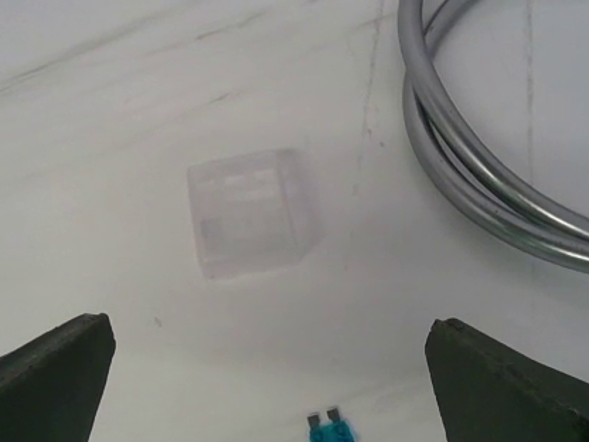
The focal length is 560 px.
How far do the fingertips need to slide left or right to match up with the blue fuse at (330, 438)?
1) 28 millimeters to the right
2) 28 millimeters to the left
1
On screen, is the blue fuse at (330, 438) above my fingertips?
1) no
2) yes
1
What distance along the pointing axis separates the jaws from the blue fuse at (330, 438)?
17 millimeters
